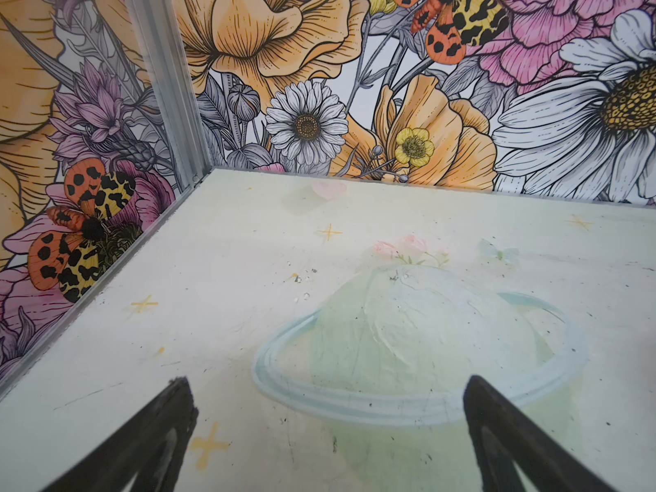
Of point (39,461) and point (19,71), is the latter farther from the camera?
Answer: Yes
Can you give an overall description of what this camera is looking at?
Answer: The view shows a pale, scuffed flat surface painted with a faded green ringed planet, small yellow crosses and a few faint flowers. Behind it and to the left are panels covered in bold floral artwork with orange, pink and white blooms and spotted butterflies. Two dark gripper fingers reach in from the bottom of the picture.
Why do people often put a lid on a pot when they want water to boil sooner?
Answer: The lid traps heat and steam, so the water warms up faster.
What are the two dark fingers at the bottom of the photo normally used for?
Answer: Gripping and holding objects
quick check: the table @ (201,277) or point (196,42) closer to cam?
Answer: The table @ (201,277)
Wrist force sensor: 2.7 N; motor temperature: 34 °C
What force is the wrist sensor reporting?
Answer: 2.7 N
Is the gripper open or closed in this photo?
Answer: Open
